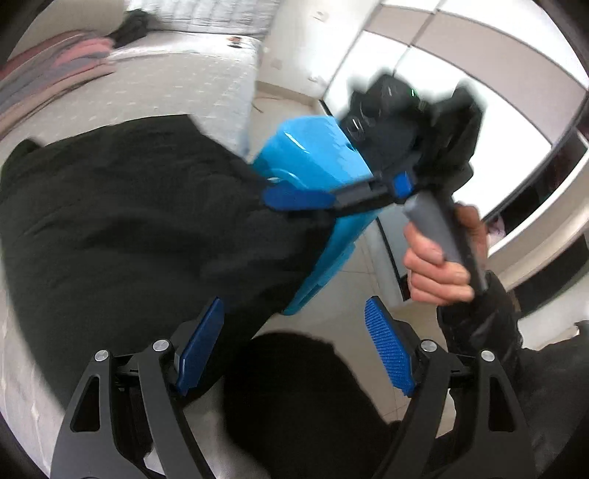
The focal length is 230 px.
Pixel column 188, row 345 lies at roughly 3 inches from the camera.
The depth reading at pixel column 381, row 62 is 43 inches.
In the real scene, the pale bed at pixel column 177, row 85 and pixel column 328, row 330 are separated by 38 inches, point to point.
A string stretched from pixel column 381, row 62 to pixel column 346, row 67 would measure 17 inches.
